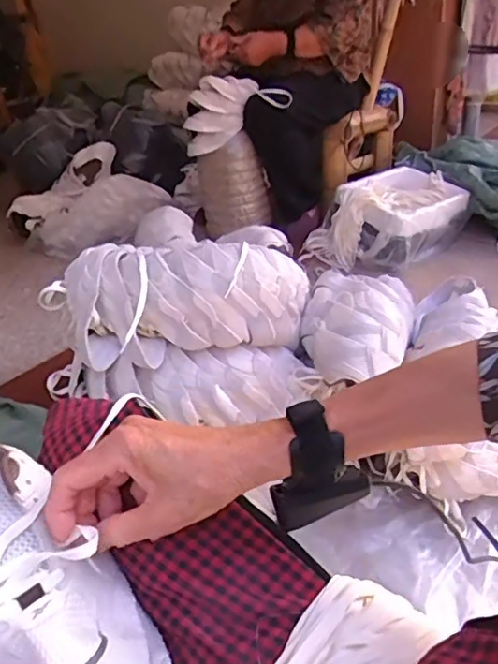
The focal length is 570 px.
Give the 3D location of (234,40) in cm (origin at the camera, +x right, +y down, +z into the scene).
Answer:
(-3.7, -78.6, 157.1)

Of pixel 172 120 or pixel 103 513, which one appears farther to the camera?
pixel 172 120

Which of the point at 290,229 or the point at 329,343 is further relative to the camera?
the point at 290,229

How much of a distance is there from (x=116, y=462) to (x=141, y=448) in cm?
1.8

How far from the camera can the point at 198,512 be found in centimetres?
36.7

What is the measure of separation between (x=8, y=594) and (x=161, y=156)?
1737 millimetres

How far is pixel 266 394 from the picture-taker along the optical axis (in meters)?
0.86

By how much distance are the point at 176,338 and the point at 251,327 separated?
11.2 cm

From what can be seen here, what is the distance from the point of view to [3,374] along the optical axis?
1227 millimetres

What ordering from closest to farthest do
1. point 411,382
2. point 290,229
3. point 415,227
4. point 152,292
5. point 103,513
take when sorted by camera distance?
point 411,382 → point 103,513 → point 152,292 → point 415,227 → point 290,229

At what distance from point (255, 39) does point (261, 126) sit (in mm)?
216

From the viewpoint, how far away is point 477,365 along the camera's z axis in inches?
14.09

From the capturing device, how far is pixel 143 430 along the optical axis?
379mm

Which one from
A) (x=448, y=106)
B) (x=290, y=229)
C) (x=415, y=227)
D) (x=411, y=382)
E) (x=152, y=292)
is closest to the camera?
(x=411, y=382)

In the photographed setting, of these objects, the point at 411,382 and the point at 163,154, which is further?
the point at 163,154

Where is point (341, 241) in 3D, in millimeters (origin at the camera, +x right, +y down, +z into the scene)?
(253, -248, 1560)

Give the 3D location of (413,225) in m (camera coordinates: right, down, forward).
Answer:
(0.447, -0.290, 1.539)

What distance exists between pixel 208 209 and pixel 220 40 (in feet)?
1.50

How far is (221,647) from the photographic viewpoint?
37.5cm

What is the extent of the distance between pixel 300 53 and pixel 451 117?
758 mm

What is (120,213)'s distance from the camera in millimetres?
1718

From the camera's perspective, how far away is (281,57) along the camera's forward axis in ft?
5.23

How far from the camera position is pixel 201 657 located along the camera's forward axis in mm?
379
